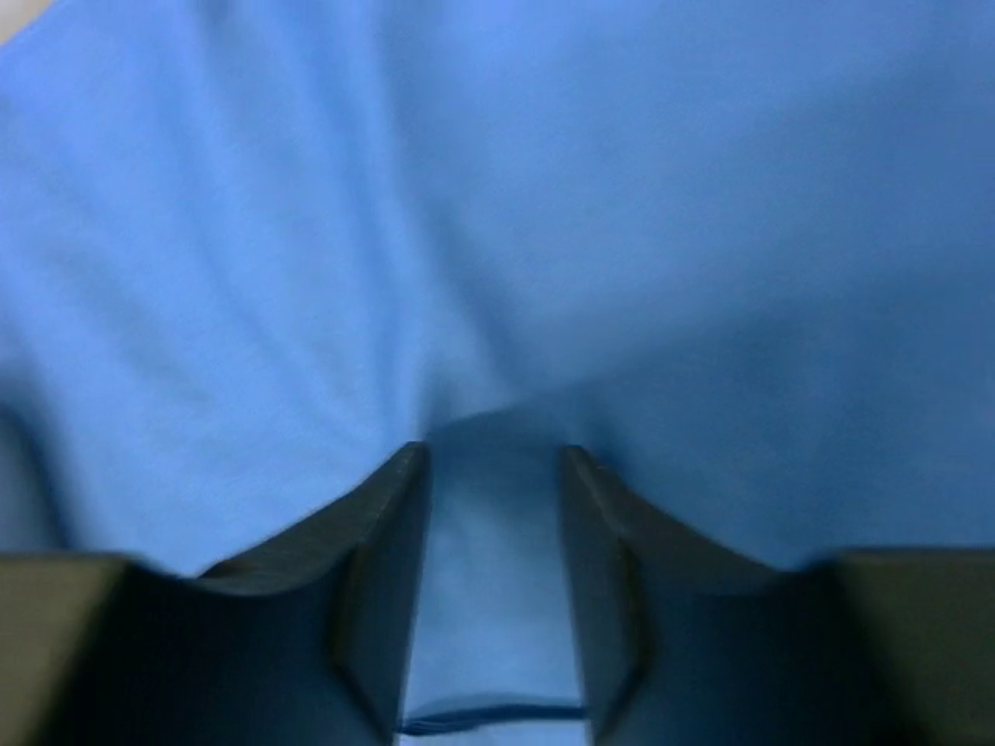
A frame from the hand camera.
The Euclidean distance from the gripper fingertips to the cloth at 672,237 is 6.6 centimeters.
